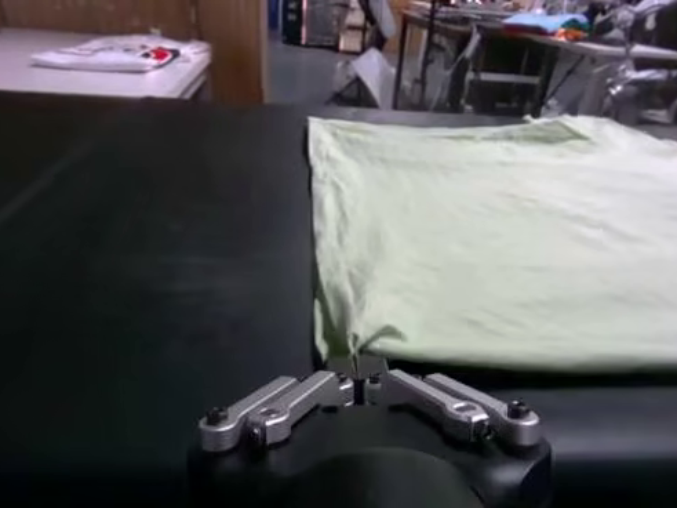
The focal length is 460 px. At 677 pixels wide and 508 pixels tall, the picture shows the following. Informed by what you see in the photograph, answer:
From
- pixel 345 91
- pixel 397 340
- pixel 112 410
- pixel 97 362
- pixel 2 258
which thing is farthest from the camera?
pixel 345 91

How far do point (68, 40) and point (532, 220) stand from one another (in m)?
1.05

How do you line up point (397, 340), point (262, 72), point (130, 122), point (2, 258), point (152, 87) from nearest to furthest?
point (397, 340)
point (2, 258)
point (130, 122)
point (152, 87)
point (262, 72)

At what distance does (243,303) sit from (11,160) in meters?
0.33

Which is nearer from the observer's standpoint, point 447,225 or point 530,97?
point 447,225

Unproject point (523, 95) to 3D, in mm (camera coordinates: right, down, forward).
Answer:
(1603, -1369, 3928)

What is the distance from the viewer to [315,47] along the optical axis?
6.01m

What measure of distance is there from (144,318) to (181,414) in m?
0.08

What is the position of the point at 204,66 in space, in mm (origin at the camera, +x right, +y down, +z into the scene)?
(-296, -413, 997)

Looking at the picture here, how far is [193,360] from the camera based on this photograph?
0.24m

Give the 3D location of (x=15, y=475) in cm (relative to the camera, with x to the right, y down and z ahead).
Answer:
(-13.0, 8.9, 18.0)

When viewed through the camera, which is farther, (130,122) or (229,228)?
(130,122)

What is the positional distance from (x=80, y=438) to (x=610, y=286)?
0.34 metres

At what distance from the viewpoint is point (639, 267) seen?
34.6 cm

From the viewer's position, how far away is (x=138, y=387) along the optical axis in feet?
0.72

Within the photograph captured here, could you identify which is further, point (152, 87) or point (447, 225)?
point (152, 87)

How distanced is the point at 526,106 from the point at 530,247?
4.03 metres

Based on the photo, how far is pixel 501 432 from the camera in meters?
0.16

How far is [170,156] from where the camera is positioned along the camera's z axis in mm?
474

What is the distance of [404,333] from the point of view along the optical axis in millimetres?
268

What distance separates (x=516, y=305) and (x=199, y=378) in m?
0.20

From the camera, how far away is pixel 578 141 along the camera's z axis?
0.60 m

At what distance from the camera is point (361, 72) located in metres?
3.16
